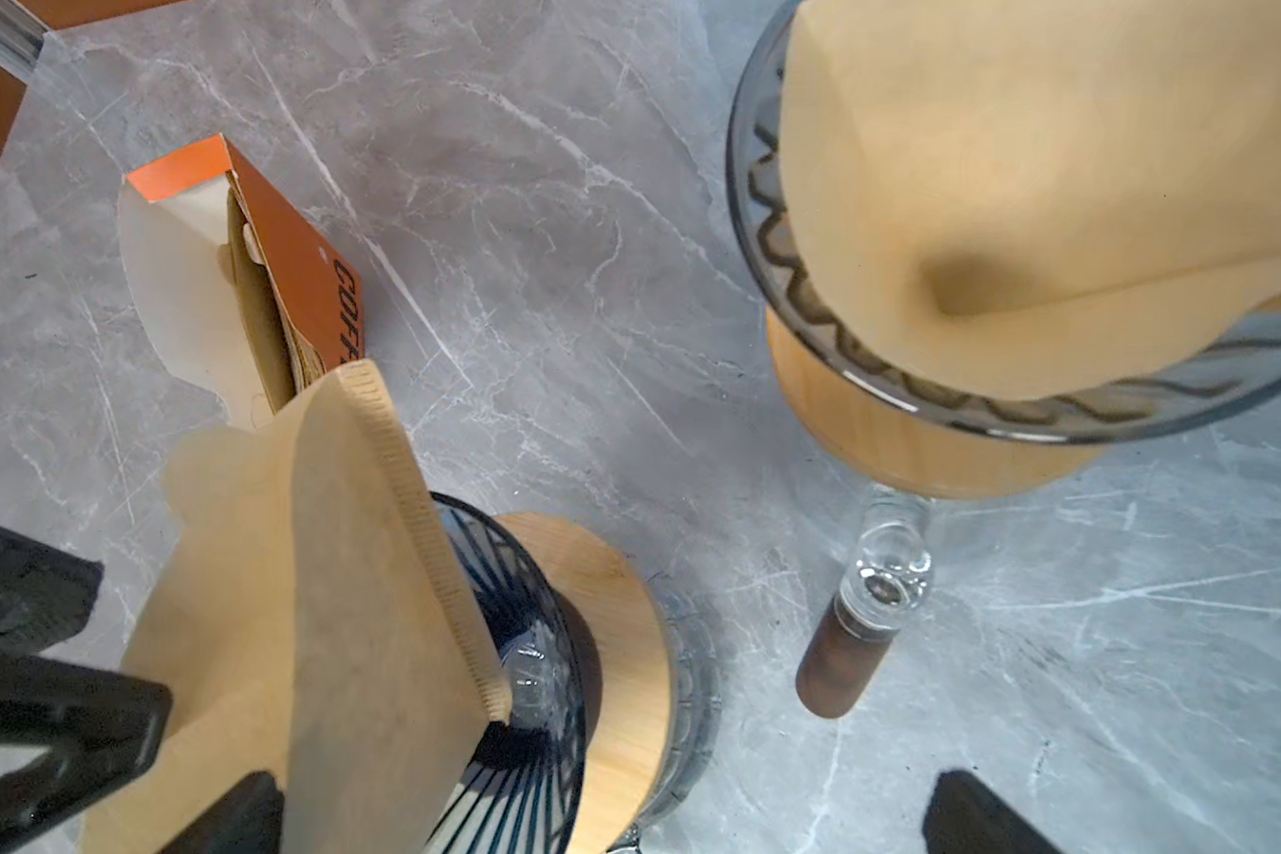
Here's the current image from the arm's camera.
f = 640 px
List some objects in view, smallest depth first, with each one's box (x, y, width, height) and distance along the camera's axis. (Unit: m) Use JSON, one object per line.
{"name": "small glass vial", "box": [796, 485, 137, 233], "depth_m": 0.173}
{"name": "orange cardboard box", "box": [119, 135, 245, 294], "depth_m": 0.311}

